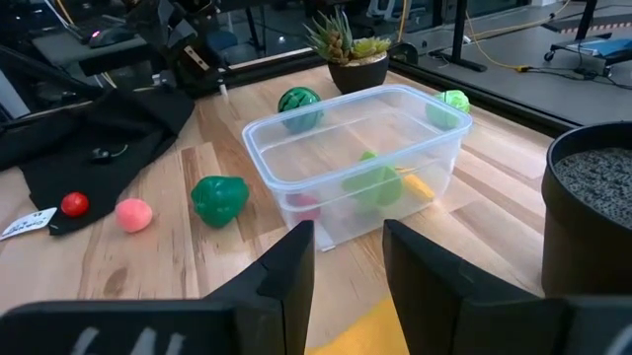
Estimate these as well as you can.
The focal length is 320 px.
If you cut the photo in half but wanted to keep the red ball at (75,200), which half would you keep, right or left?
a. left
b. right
a. left
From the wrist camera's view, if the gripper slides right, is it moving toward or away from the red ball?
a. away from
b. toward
a. away from
